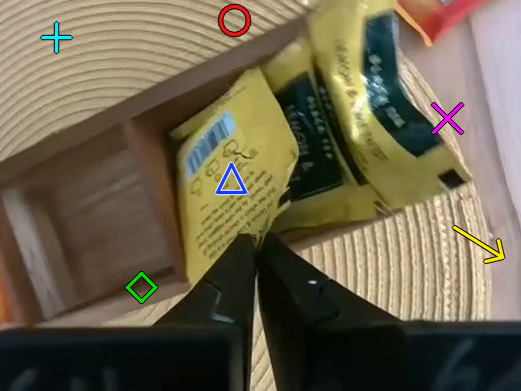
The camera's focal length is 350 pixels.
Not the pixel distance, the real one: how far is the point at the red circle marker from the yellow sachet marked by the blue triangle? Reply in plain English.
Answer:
The distance from the point at the red circle marker to the yellow sachet marked by the blue triangle is 0.102 m.
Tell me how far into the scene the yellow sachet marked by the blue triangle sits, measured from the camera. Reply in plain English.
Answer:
The depth at the yellow sachet marked by the blue triangle is 0.125 m.
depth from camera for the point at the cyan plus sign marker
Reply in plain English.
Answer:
Seen from the camera, the point at the cyan plus sign marker lies at a depth of 0.191 m.
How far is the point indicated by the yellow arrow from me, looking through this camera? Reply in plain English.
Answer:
Looking through the camera, the point indicated by the yellow arrow is about 0.174 m away.
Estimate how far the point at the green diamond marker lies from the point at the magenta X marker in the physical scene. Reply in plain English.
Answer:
distance from the point at the magenta X marker to the point at the green diamond marker is roughly 0.163 m
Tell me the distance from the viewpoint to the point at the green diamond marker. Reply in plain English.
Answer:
The camera sees the point at the green diamond marker at a depth of 0.159 m.
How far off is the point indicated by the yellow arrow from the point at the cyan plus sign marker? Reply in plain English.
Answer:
A straight line from the point at the cyan plus sign marker to the point indicated by the yellow arrow would be 0.258 m long.
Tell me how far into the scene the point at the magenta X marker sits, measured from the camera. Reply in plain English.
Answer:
The distance between the lens and the point at the magenta X marker is 0.174 m.
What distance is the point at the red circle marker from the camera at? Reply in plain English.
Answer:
The distance from the camera to the point at the red circle marker comes out to 0.182 m.
